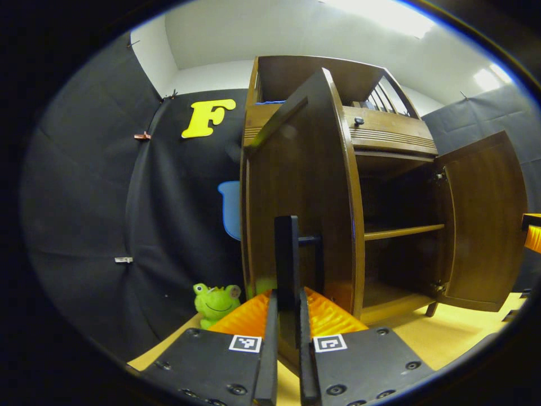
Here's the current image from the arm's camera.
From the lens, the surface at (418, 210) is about 48.8cm away.
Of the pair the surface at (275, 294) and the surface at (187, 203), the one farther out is the surface at (187, 203).
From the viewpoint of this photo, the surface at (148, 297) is 68.3cm away.
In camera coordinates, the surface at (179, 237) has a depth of 81.1cm.
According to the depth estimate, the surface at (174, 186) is 83.9cm from the camera.
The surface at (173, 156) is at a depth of 86.3cm.
